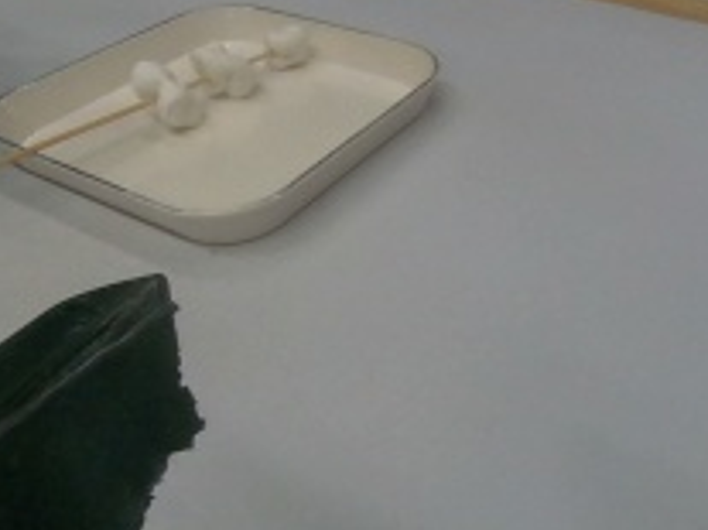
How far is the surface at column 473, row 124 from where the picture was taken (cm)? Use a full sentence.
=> From where the picture was taken, the surface at column 473, row 124 is about 32.0 centimeters away.
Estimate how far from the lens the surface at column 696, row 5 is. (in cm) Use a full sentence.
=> Seen from the camera, the surface at column 696, row 5 lies at a depth of 45.2 centimeters.
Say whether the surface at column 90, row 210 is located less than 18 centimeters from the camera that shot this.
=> no
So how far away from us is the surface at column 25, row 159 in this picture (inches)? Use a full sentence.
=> The estimated depth of the surface at column 25, row 159 from the camera is 12.0 inches.
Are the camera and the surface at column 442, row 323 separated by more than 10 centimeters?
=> yes
